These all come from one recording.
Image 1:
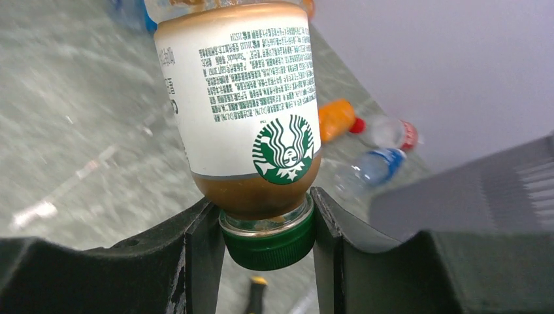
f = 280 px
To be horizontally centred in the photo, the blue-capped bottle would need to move left.
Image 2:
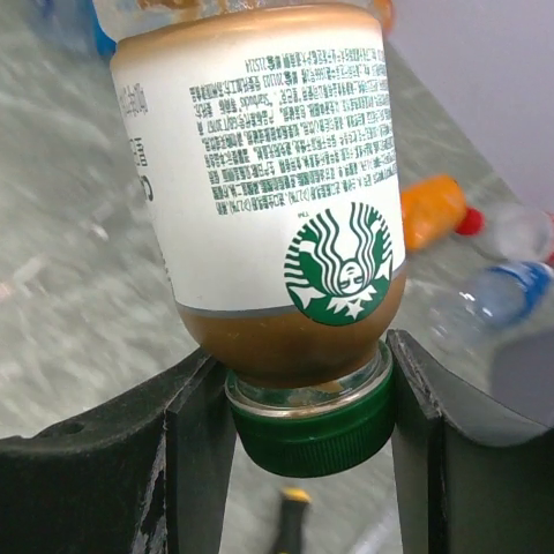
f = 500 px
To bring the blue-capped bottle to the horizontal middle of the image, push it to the left.
